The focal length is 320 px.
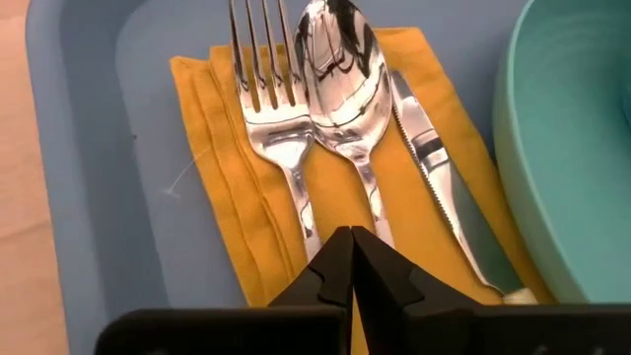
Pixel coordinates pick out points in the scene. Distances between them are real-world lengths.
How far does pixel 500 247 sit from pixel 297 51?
0.12 m

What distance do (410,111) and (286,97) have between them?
5.5 cm

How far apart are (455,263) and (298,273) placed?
62 mm

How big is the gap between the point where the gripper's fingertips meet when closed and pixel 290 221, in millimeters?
21

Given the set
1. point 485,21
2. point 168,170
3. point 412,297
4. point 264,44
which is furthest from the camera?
point 485,21

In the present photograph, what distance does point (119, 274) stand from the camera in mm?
104

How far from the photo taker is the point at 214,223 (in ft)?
0.39

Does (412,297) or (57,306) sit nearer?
(412,297)

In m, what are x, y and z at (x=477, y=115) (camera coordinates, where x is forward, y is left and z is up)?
(0.161, -0.081, 0.033)

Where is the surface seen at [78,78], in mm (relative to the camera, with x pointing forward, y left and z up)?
(114, 87, 37)

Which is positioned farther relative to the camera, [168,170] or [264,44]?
[264,44]

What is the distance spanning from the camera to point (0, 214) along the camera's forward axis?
0.11 meters

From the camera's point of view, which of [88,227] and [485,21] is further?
[485,21]

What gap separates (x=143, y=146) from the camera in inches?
4.84

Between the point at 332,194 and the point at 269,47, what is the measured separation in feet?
0.22

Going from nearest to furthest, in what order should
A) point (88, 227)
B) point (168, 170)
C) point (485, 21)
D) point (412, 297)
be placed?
point (412, 297), point (88, 227), point (168, 170), point (485, 21)

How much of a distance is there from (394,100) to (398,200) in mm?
46

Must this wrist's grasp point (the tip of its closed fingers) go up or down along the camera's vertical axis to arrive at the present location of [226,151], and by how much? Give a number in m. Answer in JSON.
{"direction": "up", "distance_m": 0.030}

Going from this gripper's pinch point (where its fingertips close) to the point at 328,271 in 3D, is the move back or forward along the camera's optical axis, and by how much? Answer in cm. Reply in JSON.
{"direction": "back", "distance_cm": 3.7}

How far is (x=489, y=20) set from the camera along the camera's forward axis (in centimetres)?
18.9

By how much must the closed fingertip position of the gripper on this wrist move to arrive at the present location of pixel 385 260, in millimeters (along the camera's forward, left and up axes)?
(-31, -6, -1)

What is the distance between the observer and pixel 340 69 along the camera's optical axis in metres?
0.13

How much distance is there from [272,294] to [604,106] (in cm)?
19.7

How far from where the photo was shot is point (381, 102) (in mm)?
135

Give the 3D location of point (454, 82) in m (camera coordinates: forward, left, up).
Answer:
(0.166, -0.071, 0.051)

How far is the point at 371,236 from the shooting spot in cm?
9.6

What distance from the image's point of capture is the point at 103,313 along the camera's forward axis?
9.6 centimetres
